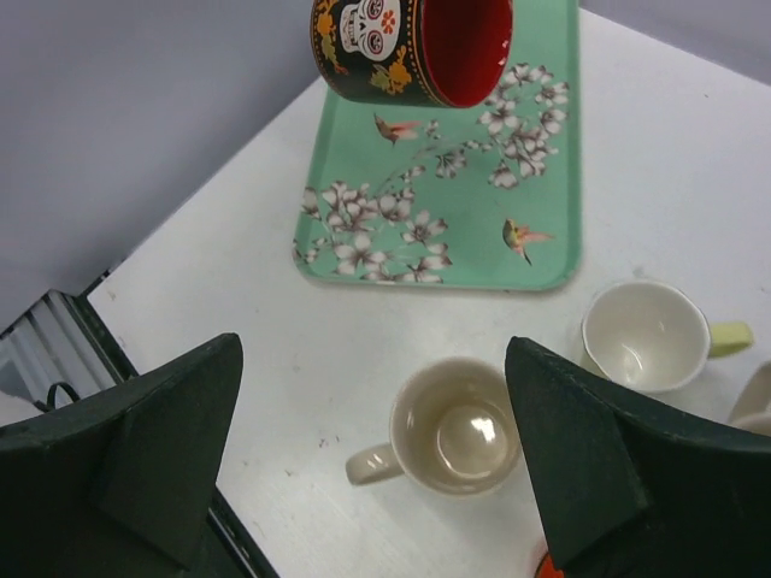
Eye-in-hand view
Work out how far left or right the cream mug near (648, 340) is from the claw.
=> Right 8.0 inches
Work out how far left or right the green flowered tray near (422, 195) is from the claw.
=> Right 1.9 inches
remaining gripper advance to the cream mug near (648, 340)?
=> Approx. 4.6 inches
What forward distance along the gripper's pointing direction separates the fingertips from the green flowered tray?
=> Approx. 13.6 inches
